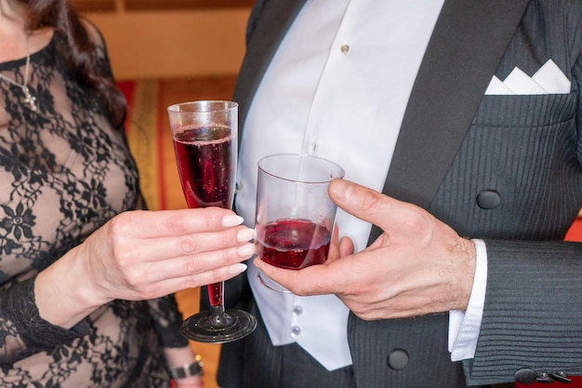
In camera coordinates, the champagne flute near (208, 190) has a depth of 70 centimetres.
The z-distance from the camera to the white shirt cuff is 73 centimetres.
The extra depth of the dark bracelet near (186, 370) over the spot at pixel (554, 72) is 21 centimetres.
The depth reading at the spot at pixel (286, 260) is 72 centimetres.
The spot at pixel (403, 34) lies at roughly 80 centimetres from the camera.
